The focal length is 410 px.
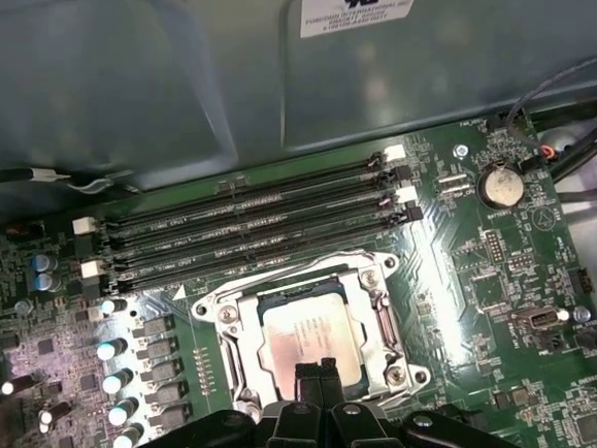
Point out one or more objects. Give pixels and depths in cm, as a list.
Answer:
- cpu cover (378,278): 19.6 cm
- green motherboard (492,267): 20.6 cm

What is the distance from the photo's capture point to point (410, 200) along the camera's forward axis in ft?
0.628

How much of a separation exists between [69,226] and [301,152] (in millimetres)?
120

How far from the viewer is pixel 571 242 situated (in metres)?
0.210

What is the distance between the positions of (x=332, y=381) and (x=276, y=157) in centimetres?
11.3

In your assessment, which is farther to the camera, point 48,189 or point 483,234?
point 483,234

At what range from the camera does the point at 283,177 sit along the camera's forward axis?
0.672 feet

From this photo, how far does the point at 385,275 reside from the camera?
202 mm

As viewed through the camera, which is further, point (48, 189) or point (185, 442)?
point (48, 189)

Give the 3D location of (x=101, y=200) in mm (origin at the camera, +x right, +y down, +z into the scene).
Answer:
(-96, -11, 198)

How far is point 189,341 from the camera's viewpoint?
0.194m

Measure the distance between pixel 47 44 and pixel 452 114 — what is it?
0.180 meters

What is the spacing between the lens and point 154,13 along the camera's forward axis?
8.8cm

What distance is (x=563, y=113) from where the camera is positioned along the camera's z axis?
0.769ft

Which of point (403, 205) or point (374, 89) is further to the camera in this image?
point (403, 205)

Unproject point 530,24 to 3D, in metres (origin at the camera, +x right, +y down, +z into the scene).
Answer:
(0.077, -0.066, 0.134)

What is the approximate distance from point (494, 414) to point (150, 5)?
0.217 meters

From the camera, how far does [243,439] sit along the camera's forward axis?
0.102 meters
